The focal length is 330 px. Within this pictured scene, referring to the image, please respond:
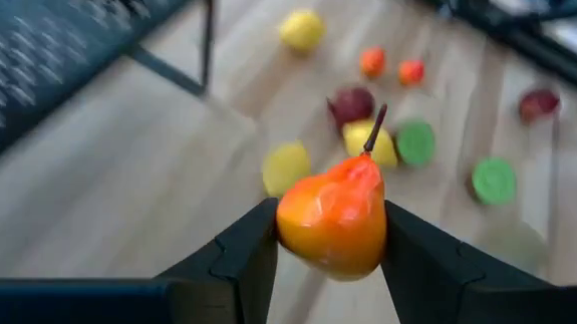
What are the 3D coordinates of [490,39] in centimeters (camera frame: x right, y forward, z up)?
(33.4, 52.6, 20.3)

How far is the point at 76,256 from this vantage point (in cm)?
24.7

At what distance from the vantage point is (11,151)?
14.7 cm

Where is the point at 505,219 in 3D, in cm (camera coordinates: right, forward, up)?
(25.4, 37.1, -6.7)

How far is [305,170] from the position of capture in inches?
11.48

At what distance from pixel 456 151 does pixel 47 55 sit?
15.89 inches

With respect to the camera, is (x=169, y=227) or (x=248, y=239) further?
(x=169, y=227)

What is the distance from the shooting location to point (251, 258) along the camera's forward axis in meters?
0.068

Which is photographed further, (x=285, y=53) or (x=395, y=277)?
(x=285, y=53)

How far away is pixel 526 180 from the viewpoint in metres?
0.409

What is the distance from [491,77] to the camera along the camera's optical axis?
0.482m

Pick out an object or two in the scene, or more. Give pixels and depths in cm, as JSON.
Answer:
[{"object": "orange pear-shaped fruit", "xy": [333, 223], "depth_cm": 8.3}]

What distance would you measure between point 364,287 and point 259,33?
1.007 ft

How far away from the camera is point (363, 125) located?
13.16 inches

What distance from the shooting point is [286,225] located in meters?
0.089

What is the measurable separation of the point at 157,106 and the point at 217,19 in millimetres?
142

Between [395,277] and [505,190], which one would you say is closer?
[395,277]

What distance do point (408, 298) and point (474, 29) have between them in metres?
0.584
